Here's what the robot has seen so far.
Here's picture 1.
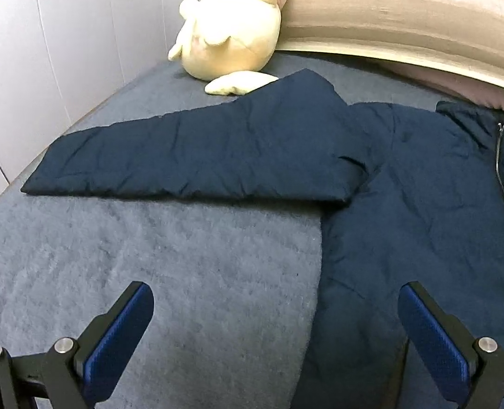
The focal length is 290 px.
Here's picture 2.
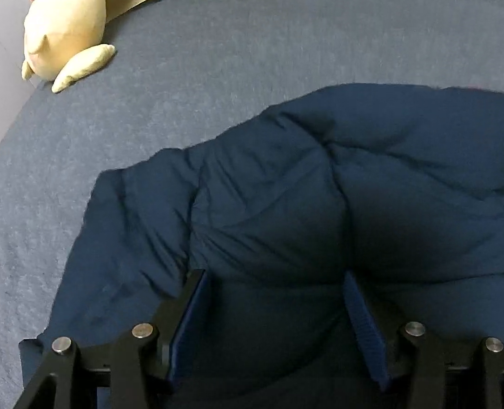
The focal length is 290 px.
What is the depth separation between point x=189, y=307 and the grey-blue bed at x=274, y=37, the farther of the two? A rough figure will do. approximately 179 mm
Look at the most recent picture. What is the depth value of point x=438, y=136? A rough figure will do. approximately 114 mm
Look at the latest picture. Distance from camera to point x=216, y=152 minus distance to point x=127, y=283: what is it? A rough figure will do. approximately 27 mm
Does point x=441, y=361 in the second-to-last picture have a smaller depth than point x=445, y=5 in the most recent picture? yes
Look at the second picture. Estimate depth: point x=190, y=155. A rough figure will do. approximately 161 mm
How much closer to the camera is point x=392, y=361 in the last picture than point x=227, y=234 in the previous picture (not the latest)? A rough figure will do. 175 mm
